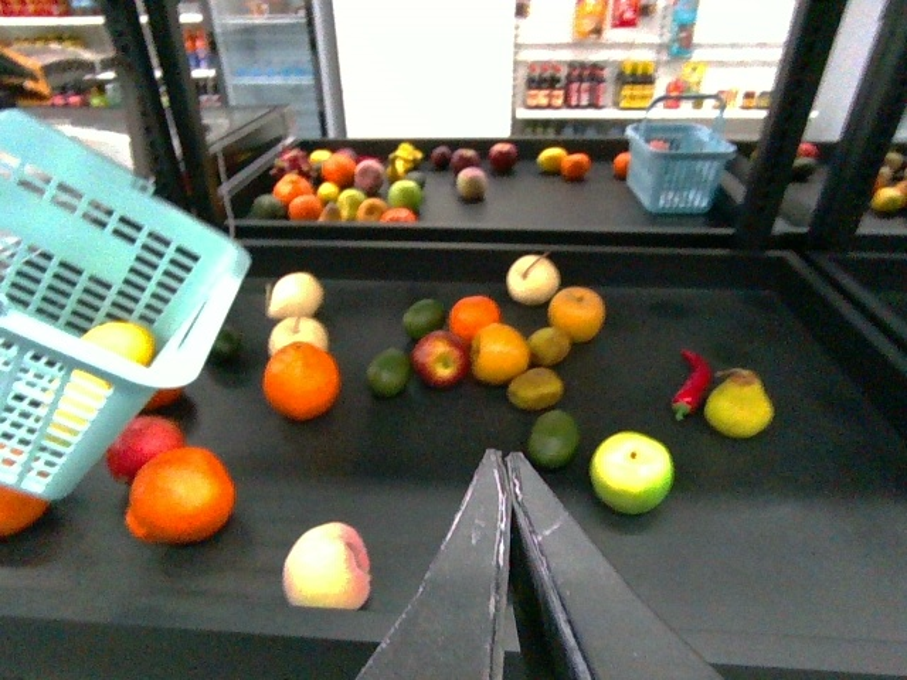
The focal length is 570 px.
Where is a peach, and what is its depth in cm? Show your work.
Pixel: (326, 567)
Opposite edges: (285, 565), (369, 565)
Size in pixels = 369 - 285 = 84 px
Actual size ≈ 7.3 cm
Depth = focal length * actual size / size in pixels = 570 * 7.3 / 84 = 49.5 cm
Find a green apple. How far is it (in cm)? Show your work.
Pixel: (631, 468)
Opposite edges: (590, 472), (672, 472)
Size in pixels = 672 - 590 = 82 px
Actual size ≈ 8.3 cm
Depth = focal length * actual size / size in pixels = 570 * 8.3 / 82 = 57.7 cm
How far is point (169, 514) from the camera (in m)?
0.538
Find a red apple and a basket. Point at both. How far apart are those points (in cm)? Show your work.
Red apple: pixel (440, 354), depth ≈ 75.7 cm
Basket: pixel (675, 180), depth ≈ 133.9 cm
Offset across the image ≈ 68.2 cm
Depth offset = 133.9 - 75.7 = 58.2 cm
Straight-line distance = sqrt(offset across the image^2 + depth offset^2) = sqrt(68.2^2 + 58.2^2) = 89.7 cm
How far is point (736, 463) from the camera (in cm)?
66.0
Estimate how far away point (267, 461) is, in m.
0.675
